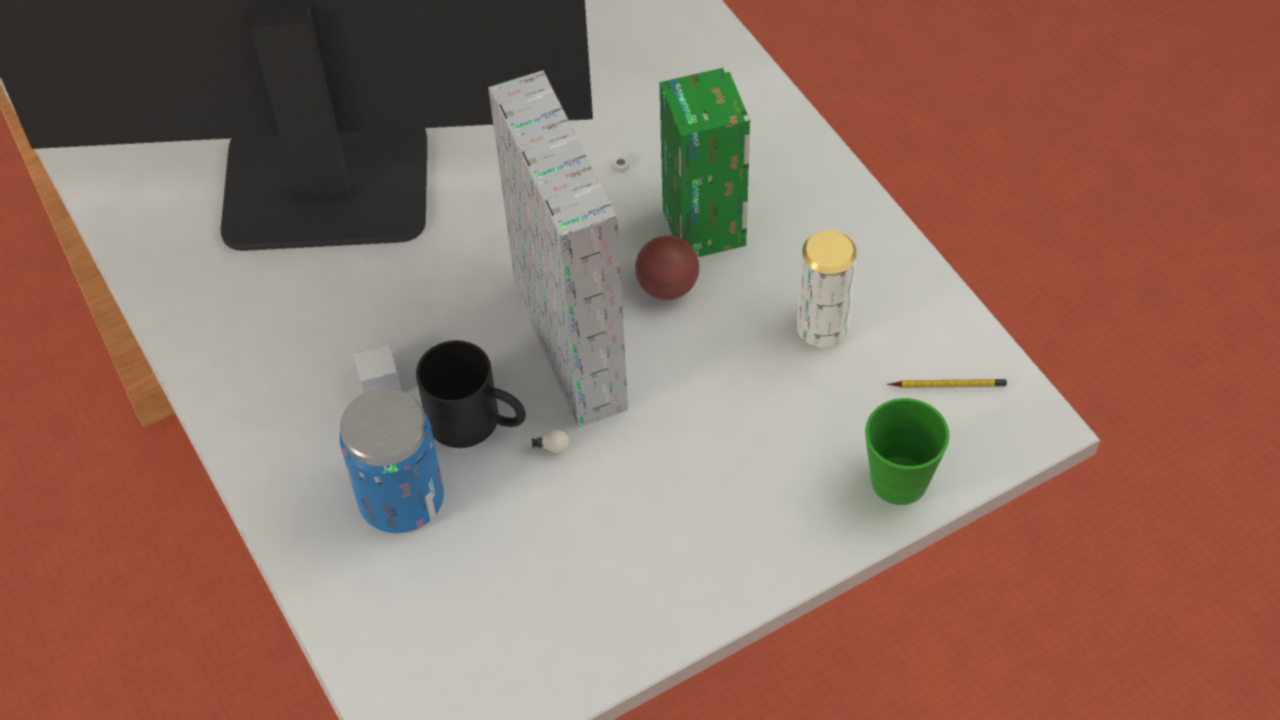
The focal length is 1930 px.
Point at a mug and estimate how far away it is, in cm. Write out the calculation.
Location: (457, 381)
Edge pixels: (442, 342), (486, 438)
Size in the image = sqrt((486 - 442)**2 + (438 - 342)**2) = 106 px
Actual size ~ 10.5 cm
Distance from the camera = focal length * actual size / size in the image = 1930 * 10.5 / 106 = 191.2 cm
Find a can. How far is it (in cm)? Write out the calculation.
Location: (826, 288)
Edge pixels: (800, 286), (852, 291)
Size in the image = sqrt((852 - 800)**2 + (291 - 286)**2) = 52 px
Actual size ~ 5.2 cm
Distance from the camera = focal length * actual size / size in the image = 1930 * 5.2 / 52 = 193.0 cm
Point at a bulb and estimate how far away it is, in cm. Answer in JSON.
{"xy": [552, 441], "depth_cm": 189.4}
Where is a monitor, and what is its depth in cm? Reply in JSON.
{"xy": [288, 94], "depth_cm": 194.5}
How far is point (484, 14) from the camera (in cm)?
190.2
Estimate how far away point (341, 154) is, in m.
2.047
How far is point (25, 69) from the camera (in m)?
1.935
